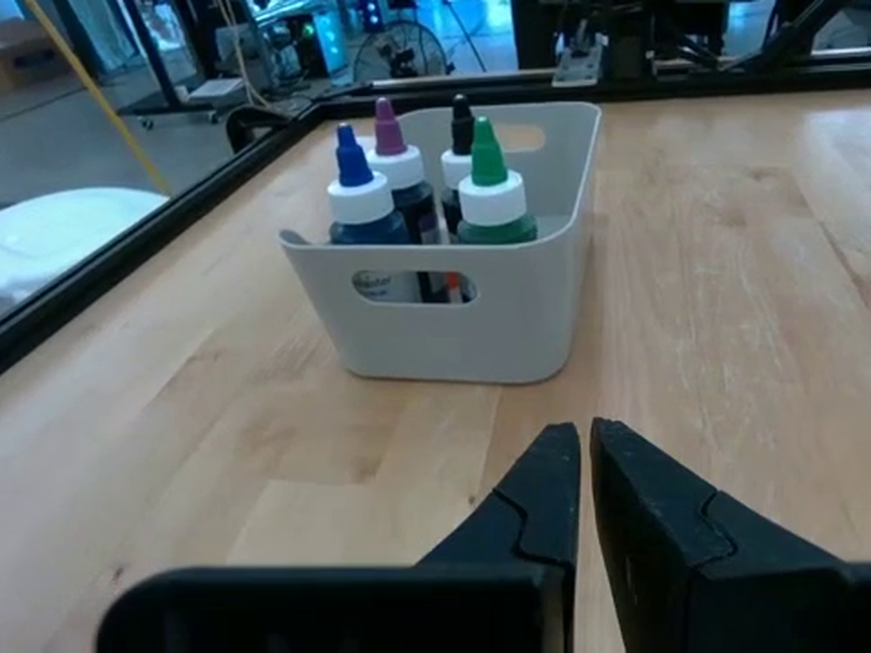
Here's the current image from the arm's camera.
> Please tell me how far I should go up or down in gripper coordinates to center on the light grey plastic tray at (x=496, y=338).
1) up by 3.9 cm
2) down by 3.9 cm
2
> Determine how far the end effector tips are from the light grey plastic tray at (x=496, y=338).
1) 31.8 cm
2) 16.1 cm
2
